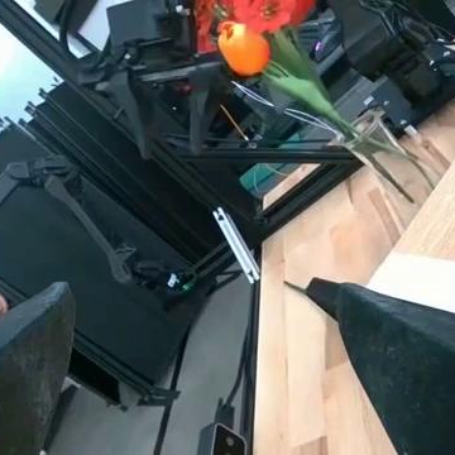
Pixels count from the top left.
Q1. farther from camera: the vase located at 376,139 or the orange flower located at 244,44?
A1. The vase lies farther out.

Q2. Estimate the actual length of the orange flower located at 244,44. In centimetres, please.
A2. Approximately 4.6 cm.

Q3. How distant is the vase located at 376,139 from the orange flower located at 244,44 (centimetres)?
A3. Somewhere around 16.7 cm.

